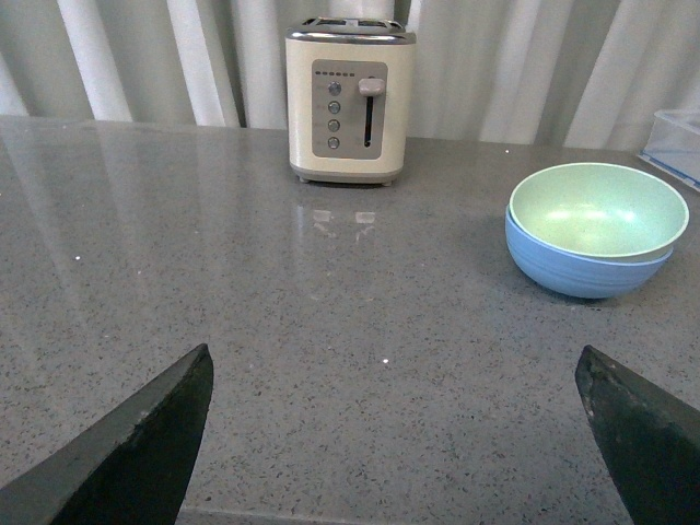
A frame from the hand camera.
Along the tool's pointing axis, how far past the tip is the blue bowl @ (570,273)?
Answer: 21.6 centimetres
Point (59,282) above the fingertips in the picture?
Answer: Yes
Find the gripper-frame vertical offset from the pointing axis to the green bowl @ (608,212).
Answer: Down: 9.0 centimetres
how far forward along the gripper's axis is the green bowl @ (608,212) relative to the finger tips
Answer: 30.5 centimetres
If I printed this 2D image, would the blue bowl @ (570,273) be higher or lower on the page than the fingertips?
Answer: Higher
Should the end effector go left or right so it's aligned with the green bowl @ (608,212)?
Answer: Right
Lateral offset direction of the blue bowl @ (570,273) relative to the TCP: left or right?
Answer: Right
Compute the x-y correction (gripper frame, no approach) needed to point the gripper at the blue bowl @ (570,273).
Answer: Right: 16.5 centimetres / down: 10.5 centimetres
